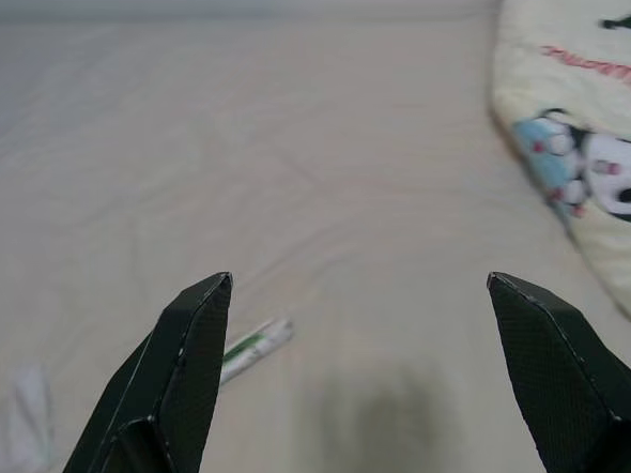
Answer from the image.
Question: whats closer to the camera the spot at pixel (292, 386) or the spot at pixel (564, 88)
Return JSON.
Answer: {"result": "spot at pixel (292, 386)"}

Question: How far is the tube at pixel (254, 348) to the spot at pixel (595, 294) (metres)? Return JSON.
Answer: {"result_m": 0.332}

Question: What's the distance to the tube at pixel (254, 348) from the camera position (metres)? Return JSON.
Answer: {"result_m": 0.421}

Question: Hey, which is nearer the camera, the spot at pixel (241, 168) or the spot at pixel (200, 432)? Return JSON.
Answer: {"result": "spot at pixel (200, 432)"}

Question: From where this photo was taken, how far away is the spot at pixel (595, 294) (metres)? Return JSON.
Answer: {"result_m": 0.410}

